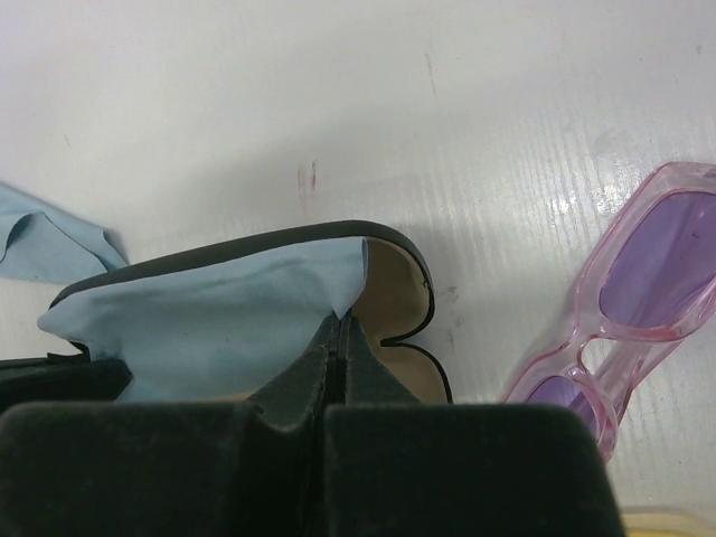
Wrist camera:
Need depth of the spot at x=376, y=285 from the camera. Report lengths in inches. about 6.0 in
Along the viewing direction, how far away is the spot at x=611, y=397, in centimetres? about 15.8 cm
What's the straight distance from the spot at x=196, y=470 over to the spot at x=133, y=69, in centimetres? about 23.7 cm
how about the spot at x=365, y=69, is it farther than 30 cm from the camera no
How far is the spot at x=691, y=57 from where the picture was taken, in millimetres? about 153 mm
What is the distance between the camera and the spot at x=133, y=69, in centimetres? about 21.4 cm
